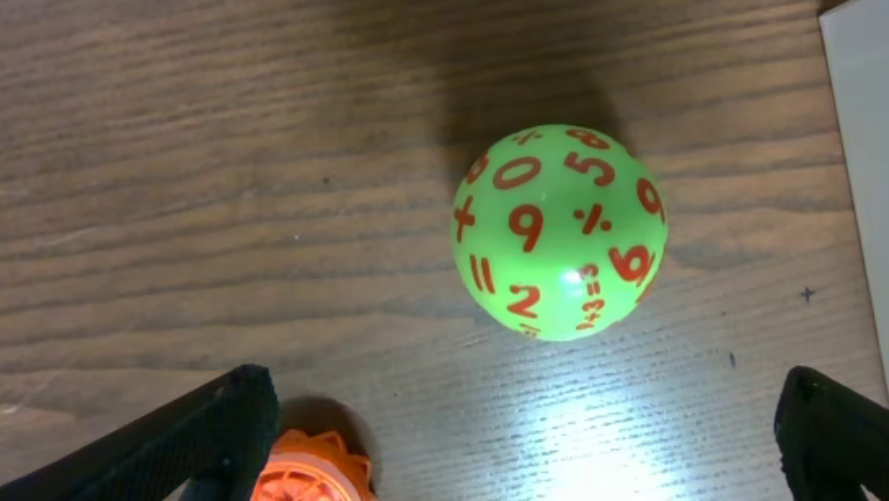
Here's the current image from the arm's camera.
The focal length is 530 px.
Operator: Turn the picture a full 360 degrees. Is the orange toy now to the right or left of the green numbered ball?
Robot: left
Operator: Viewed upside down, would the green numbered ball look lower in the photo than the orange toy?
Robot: yes
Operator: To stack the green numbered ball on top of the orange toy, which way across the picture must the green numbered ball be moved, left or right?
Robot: left
